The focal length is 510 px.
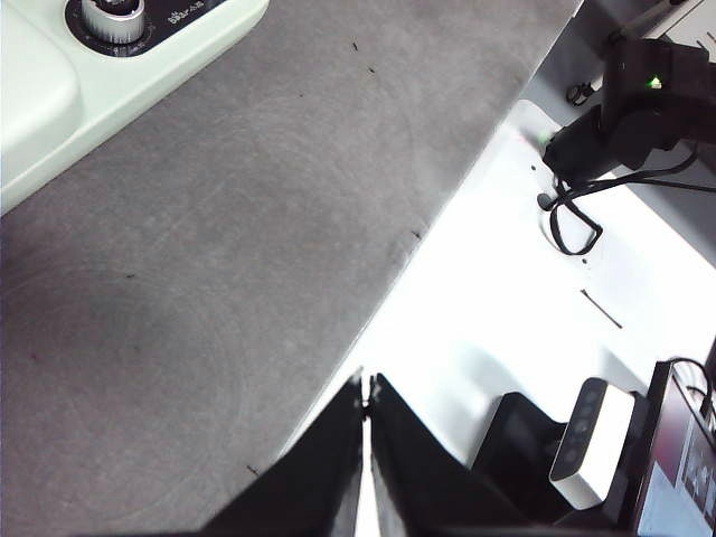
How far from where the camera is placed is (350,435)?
92 millimetres

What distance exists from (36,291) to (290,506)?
0.920 feet

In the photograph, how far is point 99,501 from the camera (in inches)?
10.50

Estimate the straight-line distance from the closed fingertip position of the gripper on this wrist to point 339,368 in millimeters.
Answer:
231

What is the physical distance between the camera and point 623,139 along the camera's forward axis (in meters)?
0.425

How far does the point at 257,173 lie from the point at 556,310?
0.936 feet

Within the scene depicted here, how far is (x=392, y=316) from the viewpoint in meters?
0.385

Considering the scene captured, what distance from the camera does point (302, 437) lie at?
0.090 m

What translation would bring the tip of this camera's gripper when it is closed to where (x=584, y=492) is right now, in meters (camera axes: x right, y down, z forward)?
(0.117, 0.091, 0.152)

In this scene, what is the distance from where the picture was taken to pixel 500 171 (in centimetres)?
48.6

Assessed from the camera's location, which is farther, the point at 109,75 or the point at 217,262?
the point at 217,262

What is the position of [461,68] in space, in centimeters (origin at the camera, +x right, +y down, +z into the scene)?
(9.6, -20.3, 51.6)

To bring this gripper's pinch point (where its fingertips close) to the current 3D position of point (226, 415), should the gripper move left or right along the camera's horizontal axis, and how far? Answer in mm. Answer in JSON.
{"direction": "left", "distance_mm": 85}

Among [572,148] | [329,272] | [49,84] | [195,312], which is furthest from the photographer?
[572,148]

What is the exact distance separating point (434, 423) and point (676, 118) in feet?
0.989

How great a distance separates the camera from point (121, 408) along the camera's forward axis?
286mm

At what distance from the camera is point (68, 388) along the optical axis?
279 millimetres

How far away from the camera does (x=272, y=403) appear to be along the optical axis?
320mm

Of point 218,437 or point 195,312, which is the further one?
point 195,312

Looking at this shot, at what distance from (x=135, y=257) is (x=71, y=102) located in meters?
0.098

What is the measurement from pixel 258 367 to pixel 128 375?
75 millimetres

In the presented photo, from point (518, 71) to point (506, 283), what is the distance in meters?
0.257

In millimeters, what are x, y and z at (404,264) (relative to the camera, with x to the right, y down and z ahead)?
(30, -3, 400)

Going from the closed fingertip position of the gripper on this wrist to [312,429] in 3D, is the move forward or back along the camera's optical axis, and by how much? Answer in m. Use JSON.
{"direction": "back", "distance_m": 0.030}

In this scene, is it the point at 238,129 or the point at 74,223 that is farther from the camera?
the point at 238,129

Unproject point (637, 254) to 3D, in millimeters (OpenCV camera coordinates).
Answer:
(281, -15, 531)

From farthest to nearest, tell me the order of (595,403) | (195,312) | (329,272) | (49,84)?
1. (329,272)
2. (195,312)
3. (595,403)
4. (49,84)
